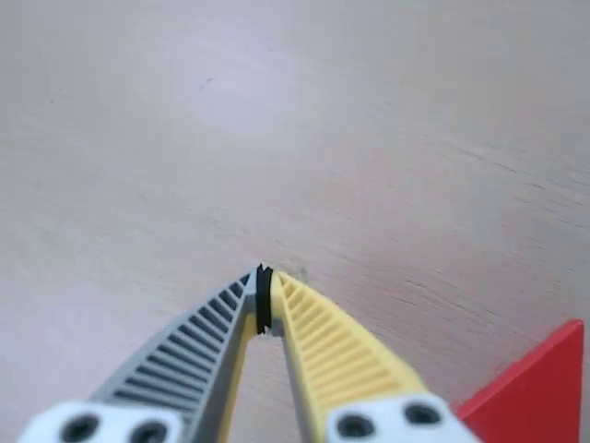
Query: What depth would a depth sensor at the camera report for the point at (370,347)?
Result: about 9.3 centimetres
Query: What depth would a depth sensor at the camera report for the point at (116,302)?
Result: about 18.3 centimetres
Query: What depth would a depth sensor at the camera report for the point at (30,263)?
Result: about 18.6 centimetres
Query: What depth would a depth sensor at the camera report for the point at (404,185)?
Result: about 18.8 centimetres
Query: What depth would a depth sensor at the camera report for the point at (129,395)?
Result: about 7.9 centimetres
